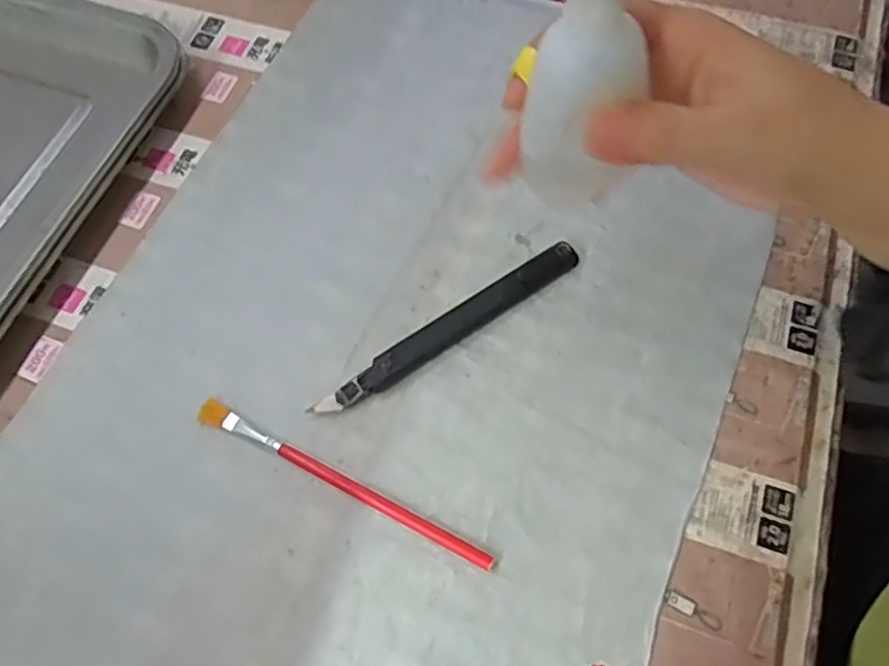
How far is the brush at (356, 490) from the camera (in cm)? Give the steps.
Opposite edges: (201, 407), (494, 559)
Actual size parallel to the image plane ~ 14.9 cm
Size in pixels = sqrt((494 - 201)**2 + (559 - 407)**2) = 330 px
Focal length ~ 670 px
Distance = focal length * actual size / size in pixels = 670 * 14.9 / 330 = 30.3 cm
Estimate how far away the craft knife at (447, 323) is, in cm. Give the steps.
Opposite edges: (318, 413), (573, 248)
Actual size parallel to the image plane ~ 14.9 cm
Size in pixels = sqrt((573 - 318)**2 + (413 - 248)**2) = 304 px
Distance = focal length * actual size / size in pixels = 670 * 14.9 / 304 = 32.8 cm
